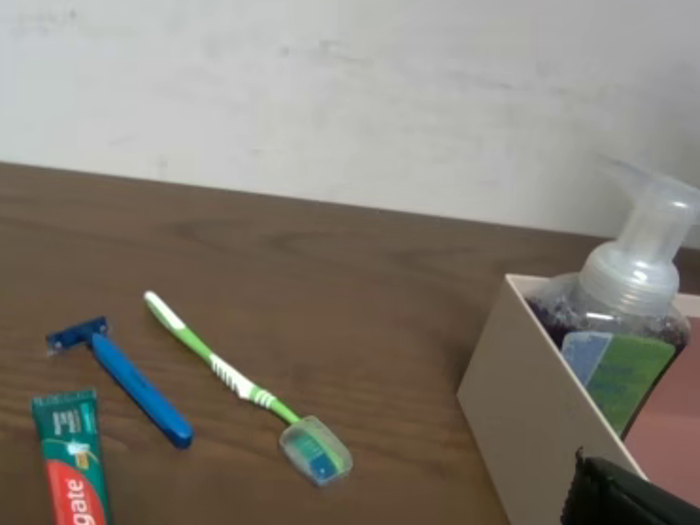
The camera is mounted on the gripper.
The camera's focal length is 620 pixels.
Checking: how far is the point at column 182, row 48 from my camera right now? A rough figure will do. The camera is 540 mm from the point at column 182, row 48.
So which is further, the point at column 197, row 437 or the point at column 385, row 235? That's the point at column 385, row 235.
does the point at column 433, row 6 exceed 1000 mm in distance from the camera No
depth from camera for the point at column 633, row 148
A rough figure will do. Roughly 657 mm.
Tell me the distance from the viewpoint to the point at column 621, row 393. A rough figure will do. About 341 mm.
